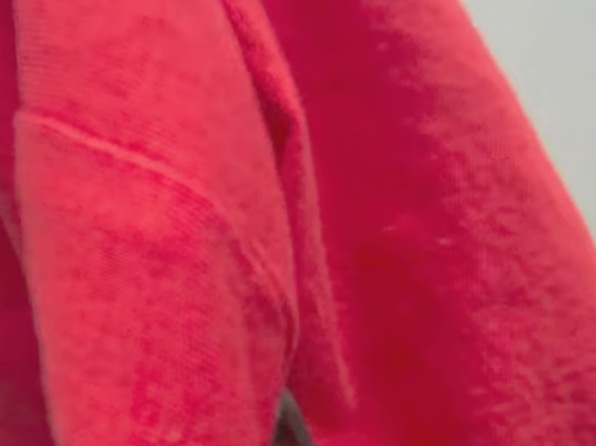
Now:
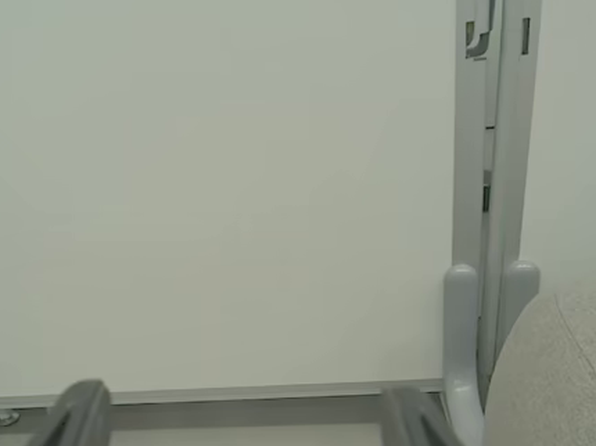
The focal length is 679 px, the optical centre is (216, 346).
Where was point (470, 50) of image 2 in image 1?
out of view
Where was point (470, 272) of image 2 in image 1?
out of view
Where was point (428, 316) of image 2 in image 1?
out of view
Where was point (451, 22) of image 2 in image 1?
out of view
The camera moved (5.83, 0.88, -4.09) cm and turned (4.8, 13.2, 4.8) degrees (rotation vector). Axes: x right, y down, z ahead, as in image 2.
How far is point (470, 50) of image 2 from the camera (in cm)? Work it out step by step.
In image 1: out of view, so can't triangulate
Depth by eye ≈ 70.0 cm
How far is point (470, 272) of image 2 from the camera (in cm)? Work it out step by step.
In image 1: out of view, so can't triangulate
Depth by eye ≈ 79.7 cm
